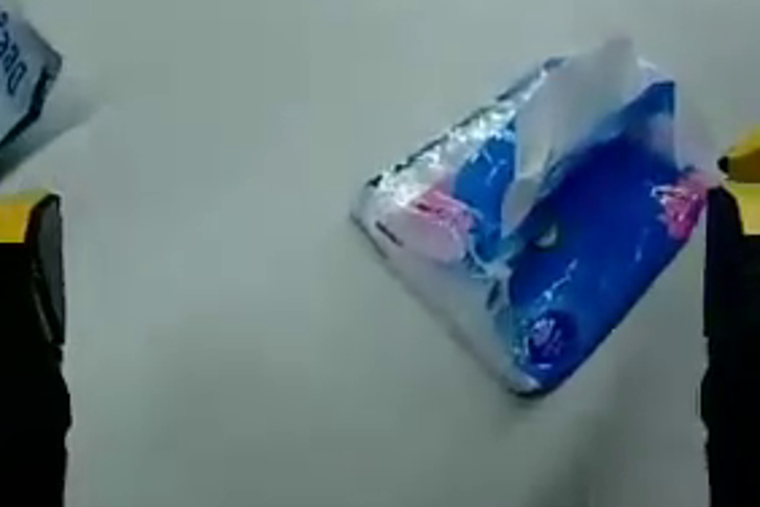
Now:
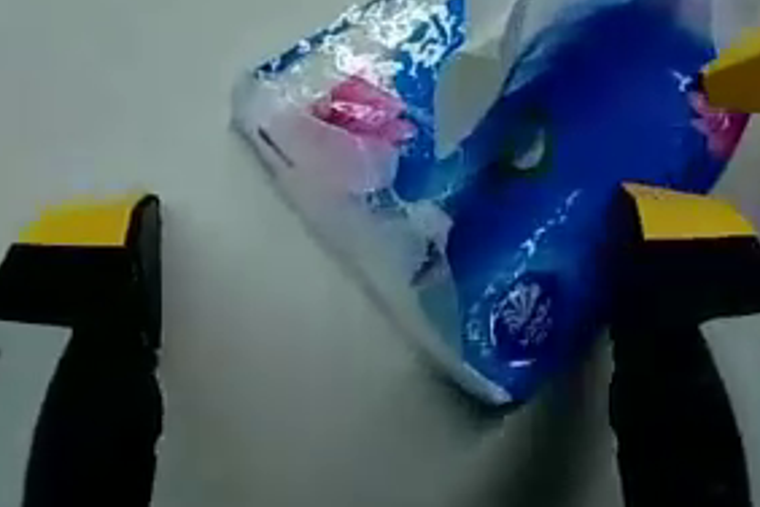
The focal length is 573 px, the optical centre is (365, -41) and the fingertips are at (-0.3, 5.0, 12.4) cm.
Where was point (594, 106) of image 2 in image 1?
[591, 207]
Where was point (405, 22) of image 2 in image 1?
[470, 146]
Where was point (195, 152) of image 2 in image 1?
[324, 238]
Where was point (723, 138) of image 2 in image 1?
[680, 225]
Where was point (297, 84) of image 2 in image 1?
[400, 188]
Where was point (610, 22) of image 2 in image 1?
[603, 151]
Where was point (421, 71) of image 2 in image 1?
[482, 182]
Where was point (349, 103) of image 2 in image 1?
[436, 201]
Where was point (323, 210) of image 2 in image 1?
[421, 274]
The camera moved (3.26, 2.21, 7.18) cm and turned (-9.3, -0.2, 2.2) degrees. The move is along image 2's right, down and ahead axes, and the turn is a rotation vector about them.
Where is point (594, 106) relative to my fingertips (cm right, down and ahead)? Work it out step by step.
Same point in image 1: (591, 207)
Lens distortion: too large to triangulate
Depth by eye ~ 14.1 cm
Right of the camera ~ 6.1 cm
Down from the camera ~ 3.9 cm
From the fingertips = (right, down, depth) - fingertips = (6.1, 3.9, 14.1) - (-0.3, 5.0, 12.4) = (6.4, -1.1, 1.7) cm
Is that point where the fingertips would close? no
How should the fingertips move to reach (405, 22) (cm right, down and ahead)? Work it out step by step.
Same point in image 1: (470, 146)
Lens distortion: too large to triangulate
Depth by eye ~ 16.3 cm
Right of the camera = (x - centre x) * depth / focal length = (405 - 365) * 16.3 / 573 = 1.1 cm
Down from the camera = (y - centre y) * depth / focal length = (22 - (-41)) * 16.3 / 573 = 1.8 cm
From the fingertips = (right, down, depth) - fingertips = (1.1, 1.8, 16.3) - (-0.3, 5.0, 12.4) = (1.4, -3.2, 3.9) cm
Is that point where the fingertips would close? no
